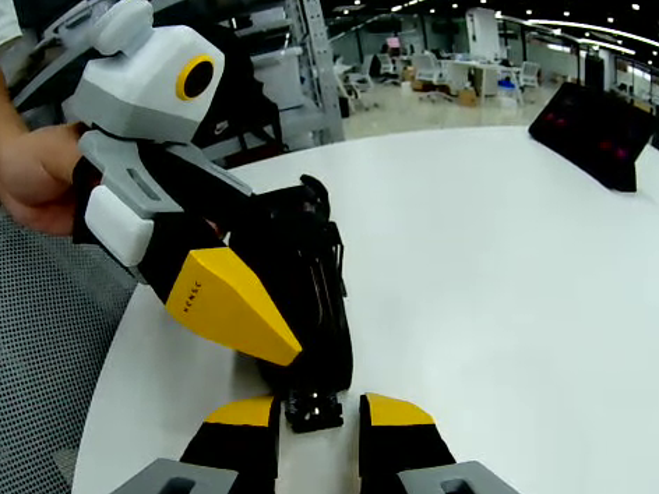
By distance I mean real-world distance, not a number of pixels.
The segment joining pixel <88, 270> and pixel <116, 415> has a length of 6.0 in.
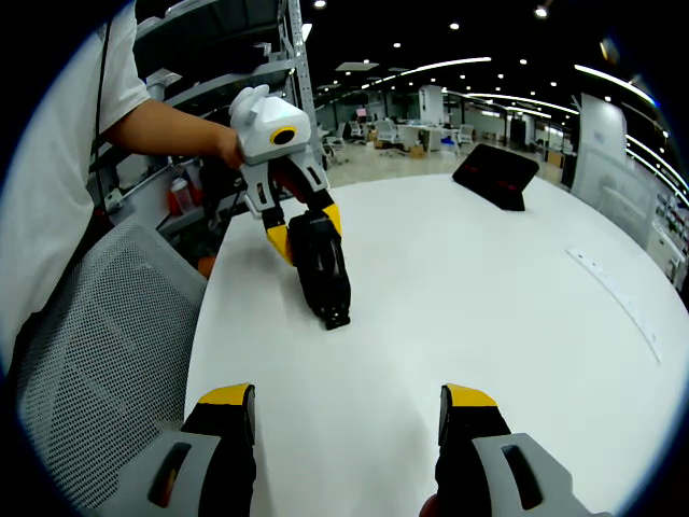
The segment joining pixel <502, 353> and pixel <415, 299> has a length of 4.1 in.
